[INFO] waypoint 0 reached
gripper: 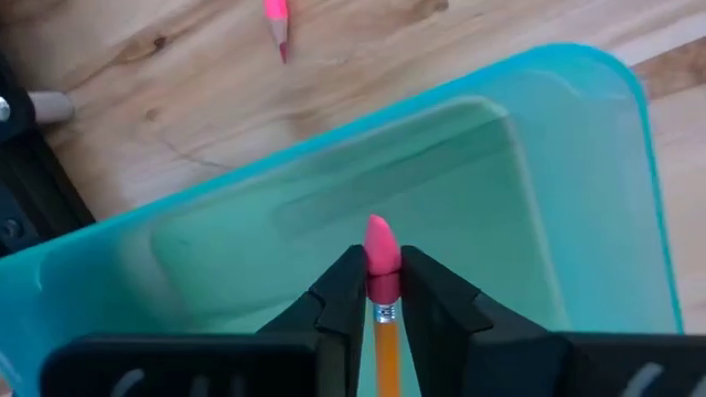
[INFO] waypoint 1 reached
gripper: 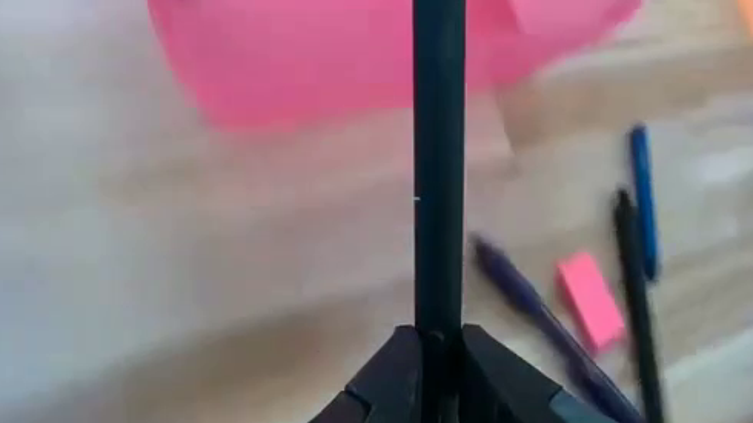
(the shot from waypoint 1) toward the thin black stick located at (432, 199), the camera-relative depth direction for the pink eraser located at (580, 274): closer
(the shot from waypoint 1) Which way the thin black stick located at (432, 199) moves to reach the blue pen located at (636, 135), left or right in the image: right.
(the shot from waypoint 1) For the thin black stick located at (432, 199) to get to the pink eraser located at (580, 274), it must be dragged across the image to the right.
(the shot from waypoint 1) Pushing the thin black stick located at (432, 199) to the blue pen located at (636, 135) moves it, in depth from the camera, farther
